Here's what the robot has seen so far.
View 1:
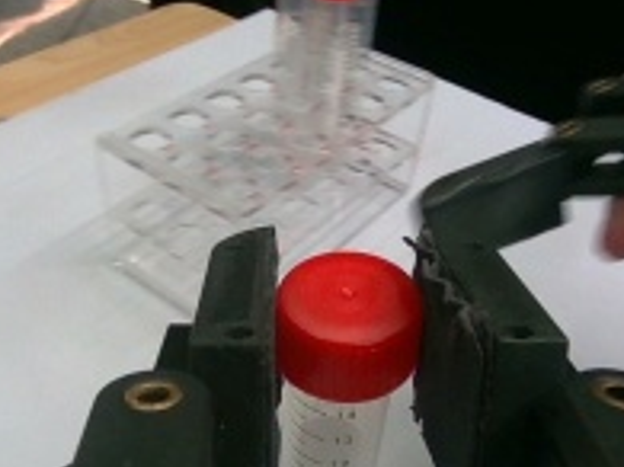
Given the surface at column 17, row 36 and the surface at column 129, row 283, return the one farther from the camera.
The surface at column 17, row 36.
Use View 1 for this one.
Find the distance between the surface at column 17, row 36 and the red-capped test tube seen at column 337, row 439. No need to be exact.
About 198 cm.
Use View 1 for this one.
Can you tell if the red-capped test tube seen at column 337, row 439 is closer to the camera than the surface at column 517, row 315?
No.
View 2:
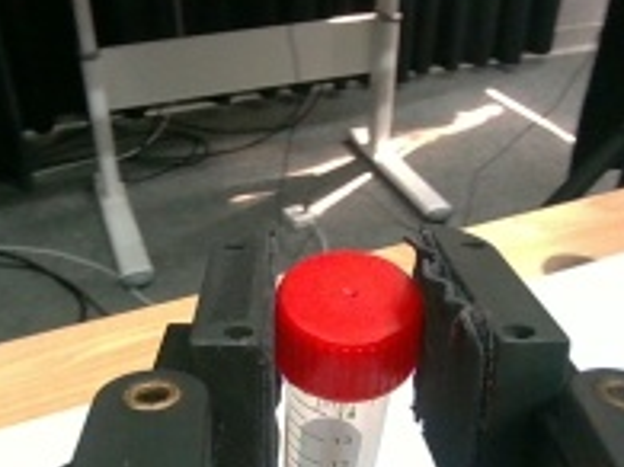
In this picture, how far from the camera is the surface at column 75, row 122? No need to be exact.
About 217 cm.
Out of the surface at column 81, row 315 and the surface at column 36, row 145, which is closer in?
The surface at column 81, row 315.
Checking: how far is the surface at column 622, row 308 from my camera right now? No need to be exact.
About 46 cm.
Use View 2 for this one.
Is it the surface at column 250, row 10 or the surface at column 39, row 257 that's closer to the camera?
The surface at column 39, row 257.
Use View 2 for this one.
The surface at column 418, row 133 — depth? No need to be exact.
About 213 cm.
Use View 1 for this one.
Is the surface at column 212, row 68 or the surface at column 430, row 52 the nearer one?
The surface at column 212, row 68.
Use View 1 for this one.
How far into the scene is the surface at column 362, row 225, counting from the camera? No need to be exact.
About 38 cm.
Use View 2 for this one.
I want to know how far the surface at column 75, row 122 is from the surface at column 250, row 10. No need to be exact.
About 65 cm.
